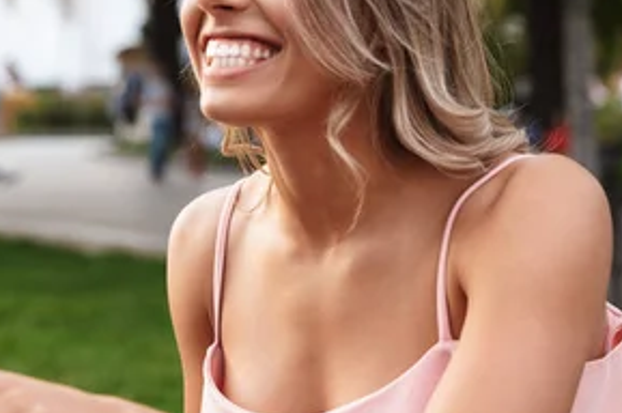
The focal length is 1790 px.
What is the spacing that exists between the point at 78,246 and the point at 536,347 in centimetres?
1383

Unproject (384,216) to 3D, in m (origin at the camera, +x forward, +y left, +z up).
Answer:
(2.23, -0.09, -0.01)

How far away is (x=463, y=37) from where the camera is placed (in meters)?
2.21

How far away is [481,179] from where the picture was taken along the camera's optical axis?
2170 mm

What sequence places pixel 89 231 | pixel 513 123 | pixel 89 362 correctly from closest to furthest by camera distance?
pixel 513 123
pixel 89 362
pixel 89 231

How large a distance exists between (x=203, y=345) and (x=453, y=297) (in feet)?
1.38

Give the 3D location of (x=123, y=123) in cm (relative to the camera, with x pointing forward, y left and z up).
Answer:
(3644, 382, 169)

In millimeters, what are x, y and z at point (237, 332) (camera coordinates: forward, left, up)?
(2330, 95, -164)

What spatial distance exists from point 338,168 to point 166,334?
8.25 meters

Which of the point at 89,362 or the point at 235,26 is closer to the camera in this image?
the point at 235,26

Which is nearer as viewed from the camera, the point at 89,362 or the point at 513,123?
the point at 513,123

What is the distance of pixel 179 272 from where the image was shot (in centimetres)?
244

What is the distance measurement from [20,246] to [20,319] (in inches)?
186

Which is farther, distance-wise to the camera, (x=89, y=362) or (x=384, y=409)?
(x=89, y=362)

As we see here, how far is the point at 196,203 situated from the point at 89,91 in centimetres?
4648

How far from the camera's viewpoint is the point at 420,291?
2172mm

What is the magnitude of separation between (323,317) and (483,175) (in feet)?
0.87

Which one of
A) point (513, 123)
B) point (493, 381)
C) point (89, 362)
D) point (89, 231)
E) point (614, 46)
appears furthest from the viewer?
point (614, 46)

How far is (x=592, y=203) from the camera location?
2.10 meters

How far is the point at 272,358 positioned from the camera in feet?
7.45

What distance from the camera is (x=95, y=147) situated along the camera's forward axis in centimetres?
3533

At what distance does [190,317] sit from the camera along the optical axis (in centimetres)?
242

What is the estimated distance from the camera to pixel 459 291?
2.15 metres
